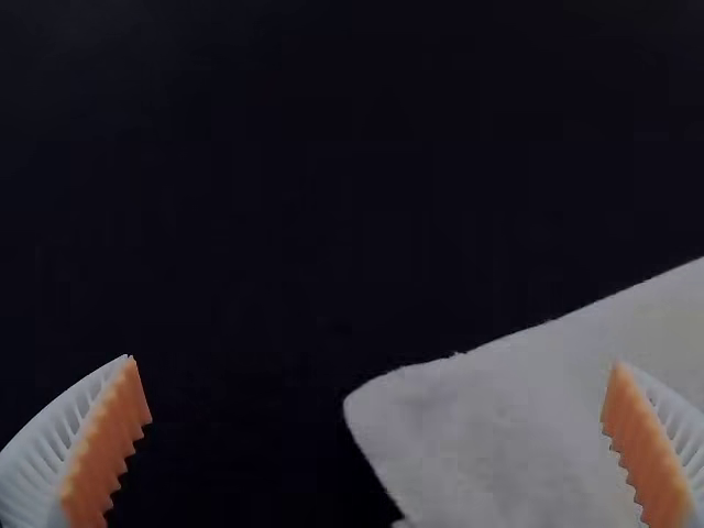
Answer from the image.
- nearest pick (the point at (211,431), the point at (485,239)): the point at (211,431)
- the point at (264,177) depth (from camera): 27.8 centimeters
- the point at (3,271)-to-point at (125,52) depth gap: 10.2 centimeters
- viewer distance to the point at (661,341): 23.4 centimeters
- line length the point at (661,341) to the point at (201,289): 19.5 centimeters
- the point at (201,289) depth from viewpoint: 23.9 centimeters
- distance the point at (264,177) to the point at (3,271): 13.8 centimeters
